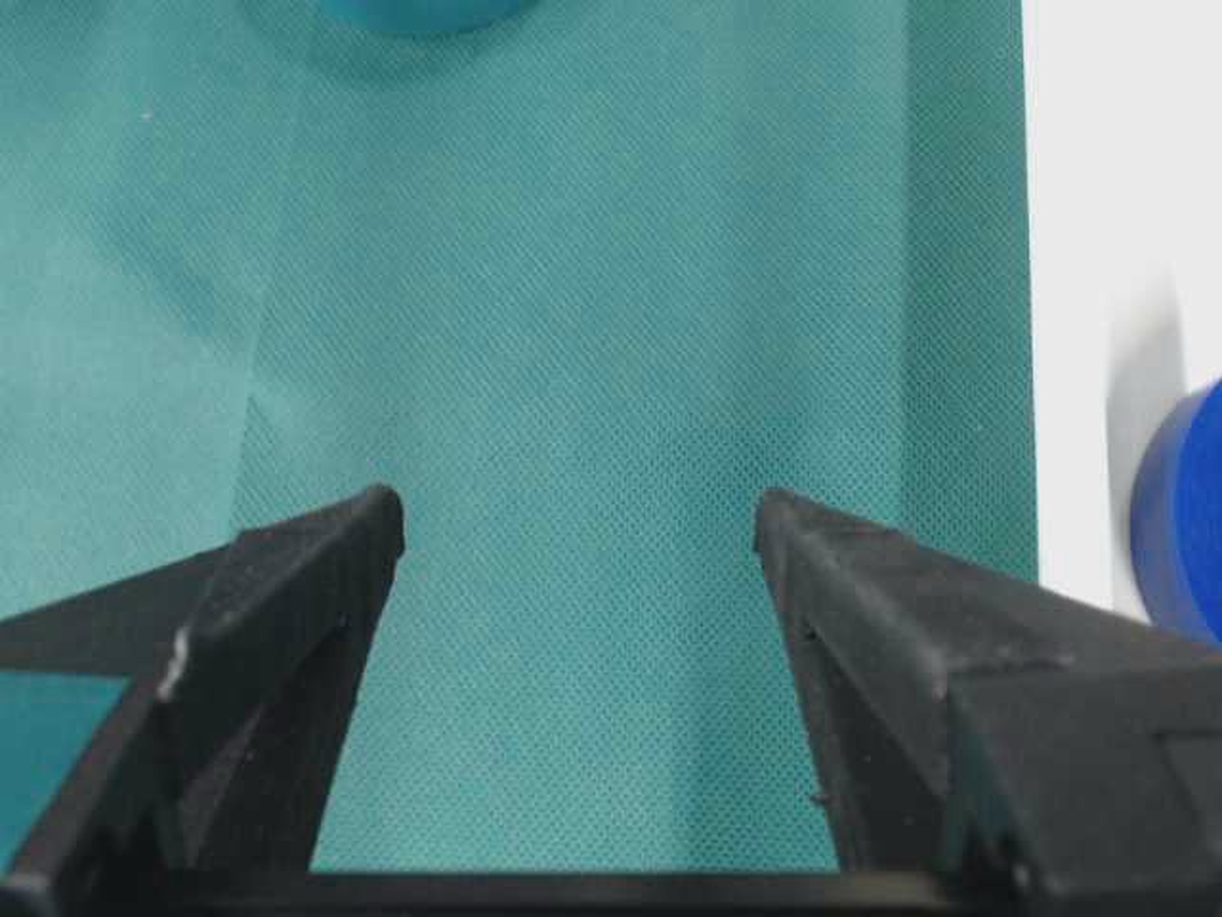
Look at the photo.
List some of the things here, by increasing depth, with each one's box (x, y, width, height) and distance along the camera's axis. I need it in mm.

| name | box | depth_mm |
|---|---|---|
| blue round object | [1130, 384, 92, 258] | 207 |
| teal cloth | [0, 0, 1035, 869] | 243 |

